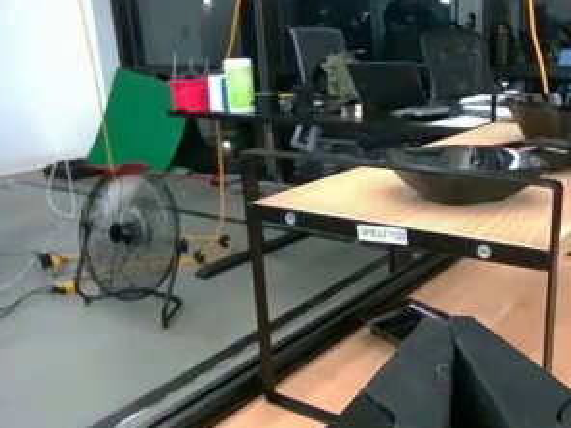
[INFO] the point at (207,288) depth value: 3.185 m
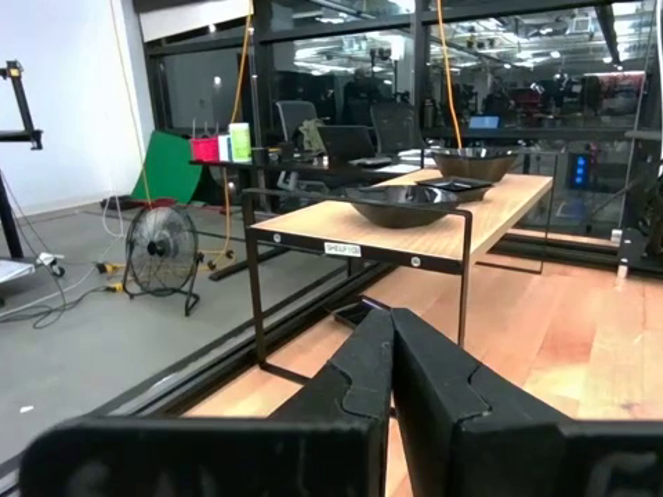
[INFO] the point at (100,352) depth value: 2.339 m
